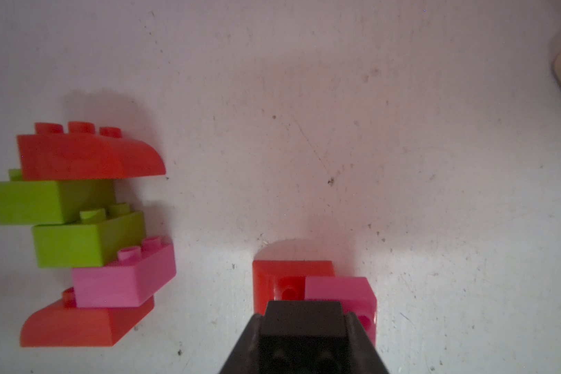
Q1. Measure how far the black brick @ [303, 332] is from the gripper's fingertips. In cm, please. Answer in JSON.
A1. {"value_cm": 2.1}

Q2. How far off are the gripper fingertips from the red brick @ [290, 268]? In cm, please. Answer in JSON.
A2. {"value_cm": 3.8}

